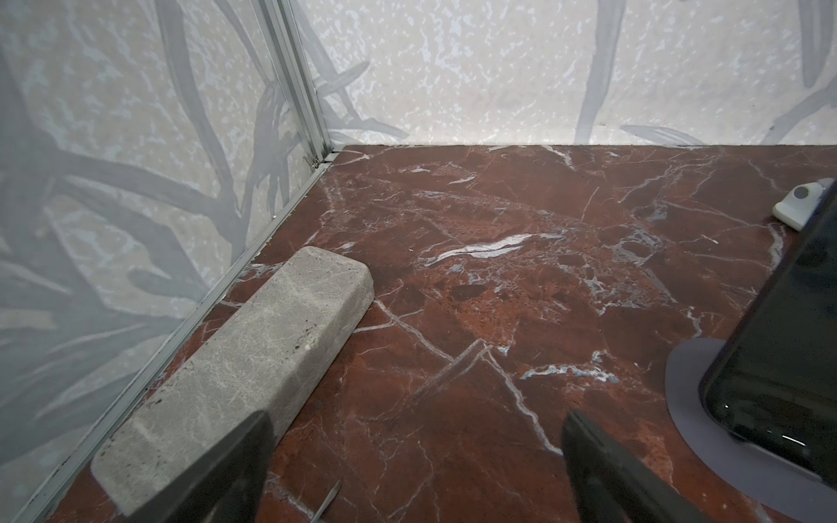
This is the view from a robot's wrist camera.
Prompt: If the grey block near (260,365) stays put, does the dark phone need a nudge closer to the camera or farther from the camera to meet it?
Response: Farther

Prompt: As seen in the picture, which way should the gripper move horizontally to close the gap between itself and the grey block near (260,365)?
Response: Left

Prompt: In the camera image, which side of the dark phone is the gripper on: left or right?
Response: Left

